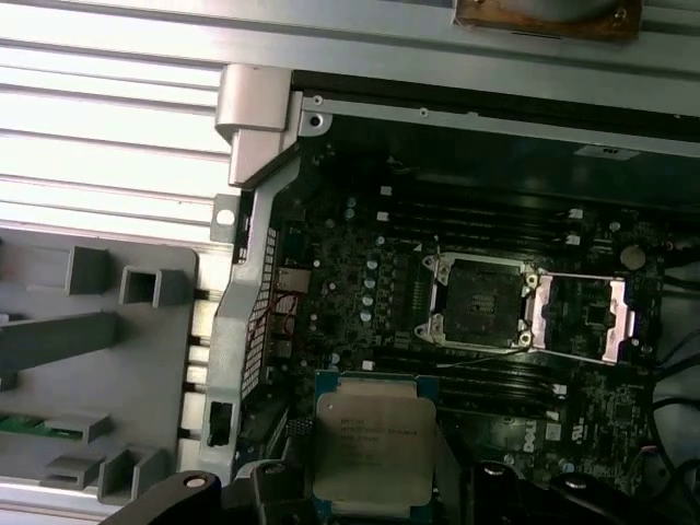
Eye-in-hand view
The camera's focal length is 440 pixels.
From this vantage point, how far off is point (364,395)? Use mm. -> about 154 millimetres
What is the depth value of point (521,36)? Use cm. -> about 37.6 centimetres
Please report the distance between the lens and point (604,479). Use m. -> about 0.341 metres
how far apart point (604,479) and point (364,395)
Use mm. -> about 298 millimetres
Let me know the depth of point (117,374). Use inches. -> about 14.3 inches
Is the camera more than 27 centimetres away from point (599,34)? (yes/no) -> yes
